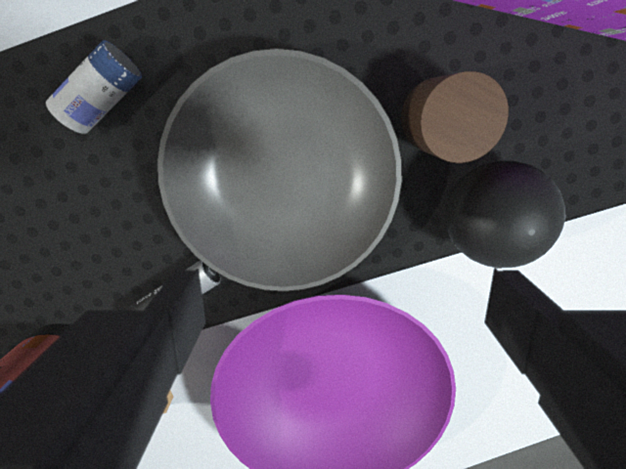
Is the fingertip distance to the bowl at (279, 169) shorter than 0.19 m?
yes

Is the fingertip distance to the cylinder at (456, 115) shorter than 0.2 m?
yes

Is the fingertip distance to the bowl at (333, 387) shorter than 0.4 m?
yes

